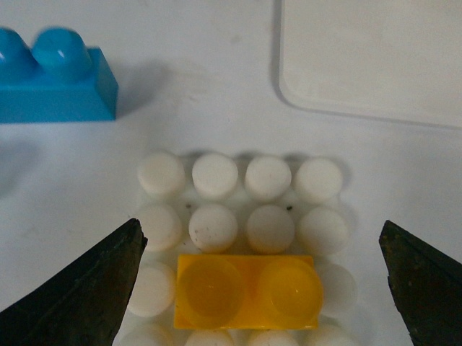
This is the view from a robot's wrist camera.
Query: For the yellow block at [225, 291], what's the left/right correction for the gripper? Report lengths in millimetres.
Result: Left 12 millimetres
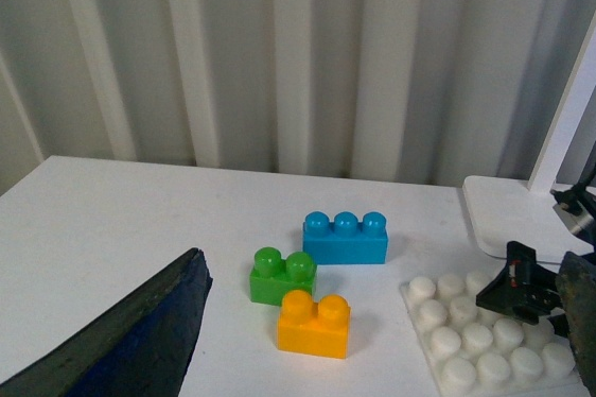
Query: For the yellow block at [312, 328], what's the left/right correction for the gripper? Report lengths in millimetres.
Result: Left 33 millimetres
